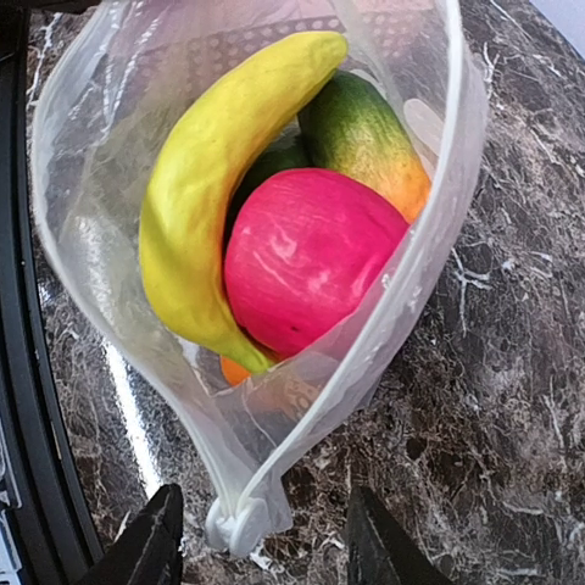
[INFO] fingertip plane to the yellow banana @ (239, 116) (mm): 97
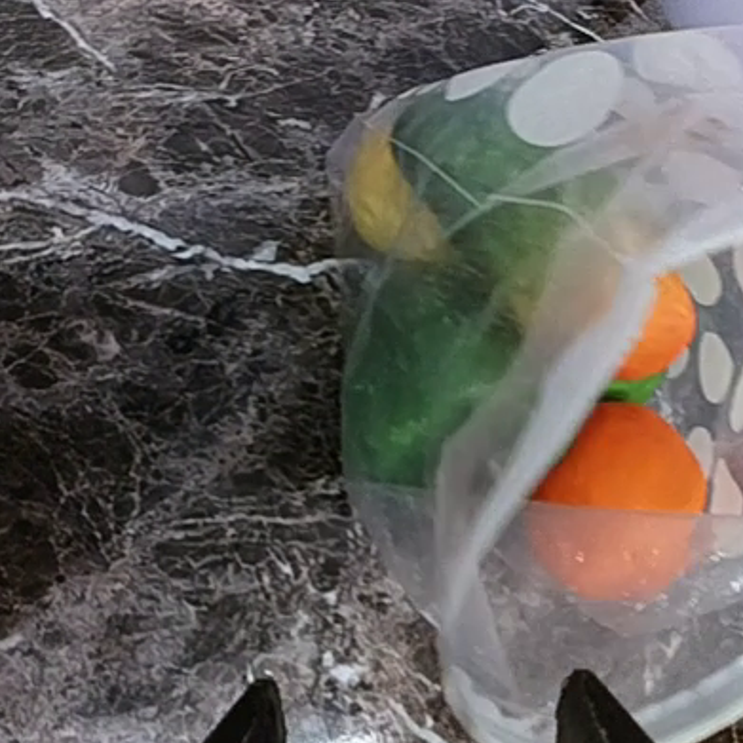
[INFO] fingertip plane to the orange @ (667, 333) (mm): 131
